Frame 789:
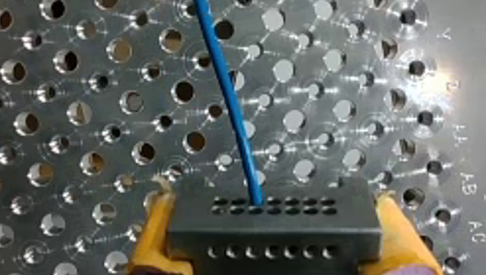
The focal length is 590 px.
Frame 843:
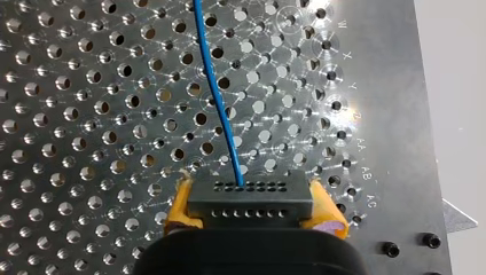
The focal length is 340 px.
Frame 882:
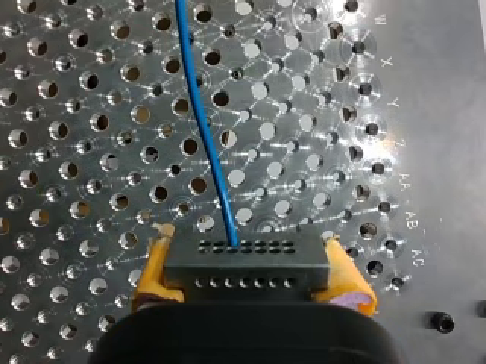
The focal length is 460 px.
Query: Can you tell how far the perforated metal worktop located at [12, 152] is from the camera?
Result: about 0.223 m
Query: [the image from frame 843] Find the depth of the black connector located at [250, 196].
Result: about 0.110 m
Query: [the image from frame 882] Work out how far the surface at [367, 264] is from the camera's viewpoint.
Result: about 0.239 m
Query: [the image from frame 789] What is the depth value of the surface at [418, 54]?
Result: about 0.227 m
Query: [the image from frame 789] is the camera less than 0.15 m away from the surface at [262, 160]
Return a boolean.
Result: false
